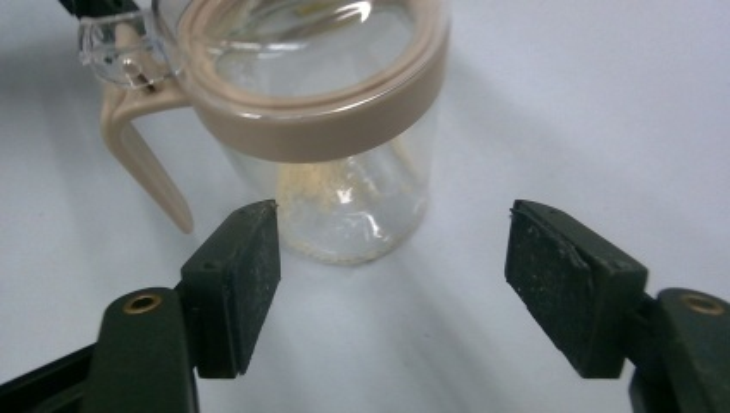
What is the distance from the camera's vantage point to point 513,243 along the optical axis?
0.10 metres

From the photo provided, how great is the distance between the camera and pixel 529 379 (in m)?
0.13

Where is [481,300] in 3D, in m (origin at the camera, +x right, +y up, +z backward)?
(0.047, -0.038, -0.150)

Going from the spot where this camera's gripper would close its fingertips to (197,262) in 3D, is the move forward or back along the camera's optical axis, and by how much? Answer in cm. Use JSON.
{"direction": "back", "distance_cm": 4.5}

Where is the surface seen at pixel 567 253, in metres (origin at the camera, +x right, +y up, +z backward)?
(0.041, -0.010, -0.075)

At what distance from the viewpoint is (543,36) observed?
22.6 cm

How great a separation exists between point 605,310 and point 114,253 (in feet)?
0.65

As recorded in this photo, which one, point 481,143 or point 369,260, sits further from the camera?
point 481,143

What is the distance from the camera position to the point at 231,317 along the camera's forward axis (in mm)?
67

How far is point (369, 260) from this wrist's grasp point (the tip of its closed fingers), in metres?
0.06

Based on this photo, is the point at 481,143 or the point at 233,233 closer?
the point at 233,233

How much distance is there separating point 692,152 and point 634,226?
5.4cm

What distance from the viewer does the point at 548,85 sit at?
205mm

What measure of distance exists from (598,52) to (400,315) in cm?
19.1

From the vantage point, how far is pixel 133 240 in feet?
0.60

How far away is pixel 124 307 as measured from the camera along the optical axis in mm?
62

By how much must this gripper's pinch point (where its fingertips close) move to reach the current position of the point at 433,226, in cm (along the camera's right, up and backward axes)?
(2.2, -0.3, -5.7)

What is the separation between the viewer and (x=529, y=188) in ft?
0.57

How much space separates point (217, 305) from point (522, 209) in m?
0.07

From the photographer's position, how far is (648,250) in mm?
153

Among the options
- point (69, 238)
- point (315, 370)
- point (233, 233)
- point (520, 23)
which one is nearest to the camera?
point (233, 233)

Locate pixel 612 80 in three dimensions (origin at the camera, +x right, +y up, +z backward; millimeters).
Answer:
(135, 69, -203)

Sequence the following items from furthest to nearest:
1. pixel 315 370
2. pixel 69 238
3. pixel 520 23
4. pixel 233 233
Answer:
pixel 520 23 → pixel 69 238 → pixel 315 370 → pixel 233 233

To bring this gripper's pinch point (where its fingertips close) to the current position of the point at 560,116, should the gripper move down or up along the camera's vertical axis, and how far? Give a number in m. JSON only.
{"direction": "up", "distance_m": 0.053}

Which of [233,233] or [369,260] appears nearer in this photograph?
[233,233]

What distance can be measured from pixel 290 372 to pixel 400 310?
4.9 centimetres

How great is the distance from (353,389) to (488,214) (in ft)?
0.31
